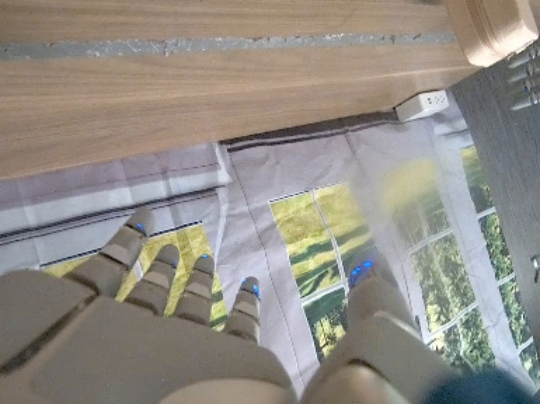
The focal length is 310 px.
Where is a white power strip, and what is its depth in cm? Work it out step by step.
Location: (427, 104)
Endpoints: (397, 114), (446, 97)
Size in the image = √((446 - 397)² + (114 - 97)²) = 52 px
Physical size ≈ 15.0 cm
Depth = focal length · physical size / size in the image = 310 · 15.0 / 52 = 89.4 cm
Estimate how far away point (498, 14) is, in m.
0.308
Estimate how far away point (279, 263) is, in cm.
60.7
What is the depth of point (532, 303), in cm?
186.8
